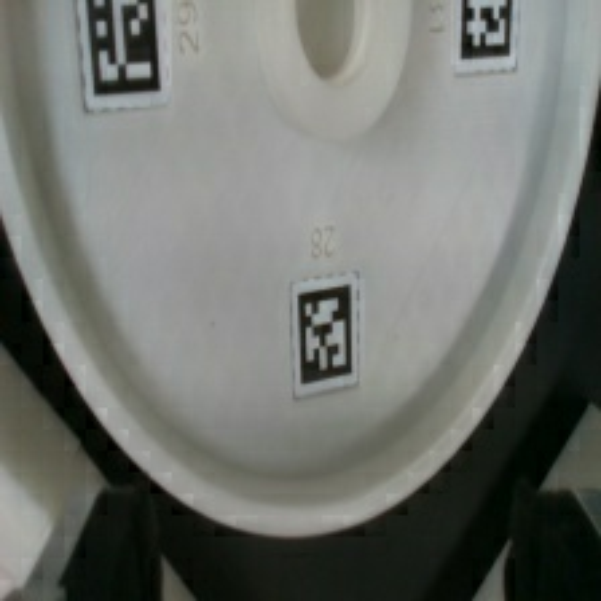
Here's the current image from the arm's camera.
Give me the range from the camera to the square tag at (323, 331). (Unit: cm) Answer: 15.4 cm.
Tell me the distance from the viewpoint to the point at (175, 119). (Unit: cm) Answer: Maybe 13.6 cm.
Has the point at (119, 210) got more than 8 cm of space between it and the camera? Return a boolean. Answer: true
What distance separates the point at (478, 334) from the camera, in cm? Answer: 16.5 cm from the camera.
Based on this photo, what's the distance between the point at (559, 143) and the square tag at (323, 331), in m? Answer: It's about 0.098 m.
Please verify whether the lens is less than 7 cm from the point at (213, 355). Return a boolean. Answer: false
